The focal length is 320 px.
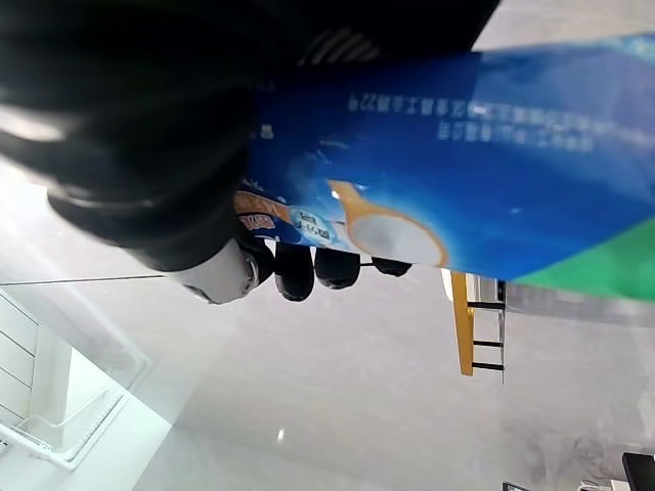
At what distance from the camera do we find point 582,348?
45.7 cm

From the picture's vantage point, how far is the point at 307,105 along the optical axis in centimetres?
7.1

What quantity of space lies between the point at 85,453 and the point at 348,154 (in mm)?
1972

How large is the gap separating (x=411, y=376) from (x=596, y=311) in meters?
0.32

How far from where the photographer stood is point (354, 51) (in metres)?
0.07

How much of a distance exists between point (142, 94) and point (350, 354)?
2.127 ft

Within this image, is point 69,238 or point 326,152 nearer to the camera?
point 326,152

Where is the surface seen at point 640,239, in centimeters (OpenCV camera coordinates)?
(5.7, -0.3, 5.5)

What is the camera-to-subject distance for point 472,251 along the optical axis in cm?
7.3

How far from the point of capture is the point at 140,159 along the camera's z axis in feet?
0.18

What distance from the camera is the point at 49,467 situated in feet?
4.77

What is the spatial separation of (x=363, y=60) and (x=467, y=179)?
3.2 centimetres

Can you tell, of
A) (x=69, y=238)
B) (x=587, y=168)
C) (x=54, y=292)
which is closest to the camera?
(x=587, y=168)

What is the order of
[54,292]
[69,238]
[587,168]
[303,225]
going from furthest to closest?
[54,292] > [69,238] > [303,225] > [587,168]

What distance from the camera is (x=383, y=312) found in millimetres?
554

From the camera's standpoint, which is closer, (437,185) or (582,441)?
(437,185)

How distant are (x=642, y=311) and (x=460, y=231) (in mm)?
492

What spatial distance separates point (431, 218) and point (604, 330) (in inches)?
20.33

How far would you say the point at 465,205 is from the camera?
6.5 centimetres

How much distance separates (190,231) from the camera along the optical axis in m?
0.07

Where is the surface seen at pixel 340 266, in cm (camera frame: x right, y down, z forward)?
(1.1, 0.3, 12.6)

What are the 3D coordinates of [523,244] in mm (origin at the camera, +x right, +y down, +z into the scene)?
(43, -3, 66)

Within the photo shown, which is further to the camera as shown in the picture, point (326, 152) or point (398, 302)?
point (398, 302)
